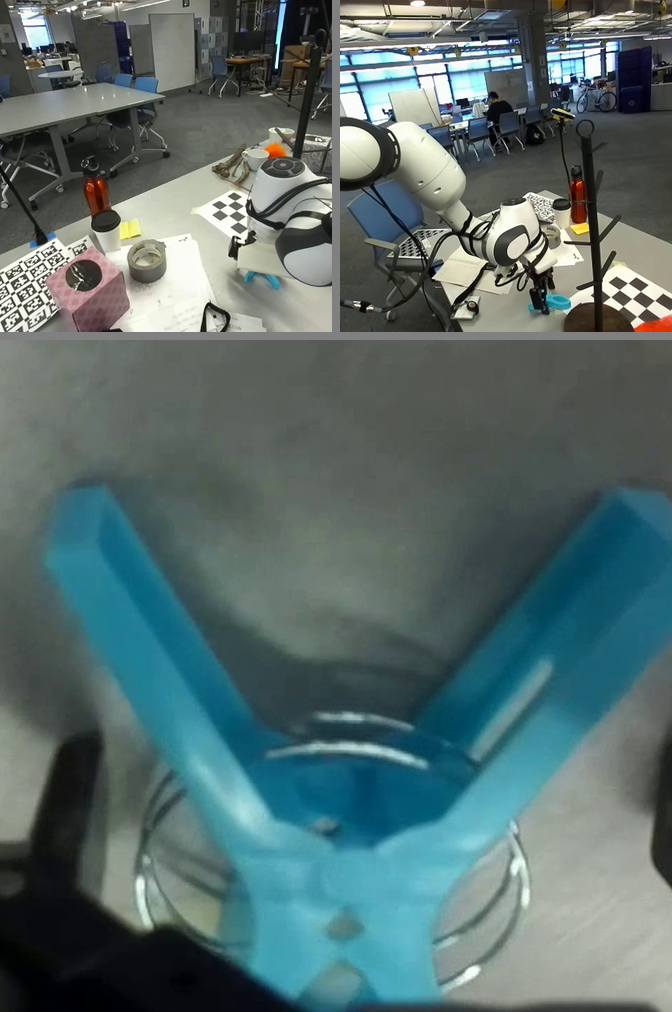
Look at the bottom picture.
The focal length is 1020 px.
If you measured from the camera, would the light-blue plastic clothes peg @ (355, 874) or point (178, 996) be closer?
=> point (178, 996)
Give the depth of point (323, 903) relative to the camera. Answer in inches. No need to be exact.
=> 5 in
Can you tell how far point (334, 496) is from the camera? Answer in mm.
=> 129 mm
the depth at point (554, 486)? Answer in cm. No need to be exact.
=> 13 cm
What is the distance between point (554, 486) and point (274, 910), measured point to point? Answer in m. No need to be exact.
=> 0.07 m
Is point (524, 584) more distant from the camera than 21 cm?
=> no
